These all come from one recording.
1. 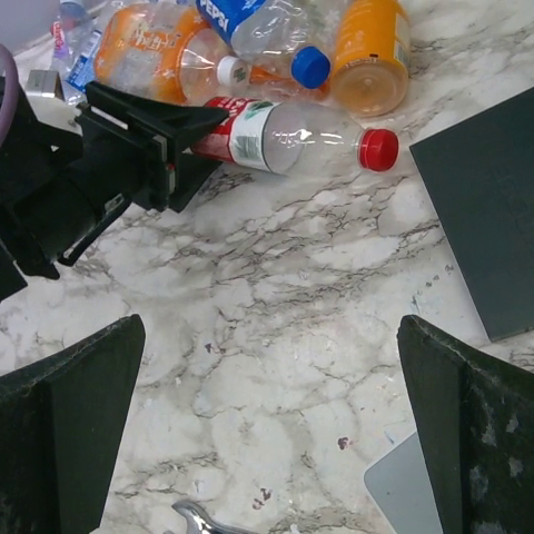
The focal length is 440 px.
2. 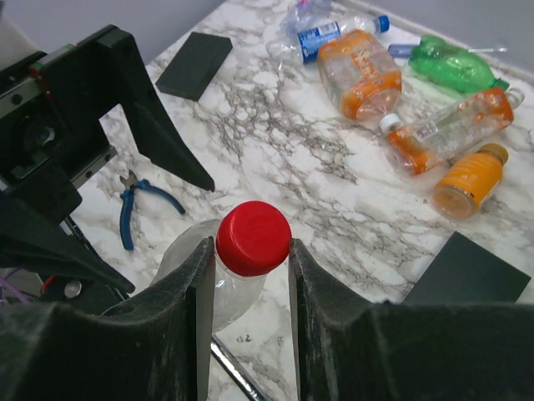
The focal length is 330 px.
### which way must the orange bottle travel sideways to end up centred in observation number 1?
left

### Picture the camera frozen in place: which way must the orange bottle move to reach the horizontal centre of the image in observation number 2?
left

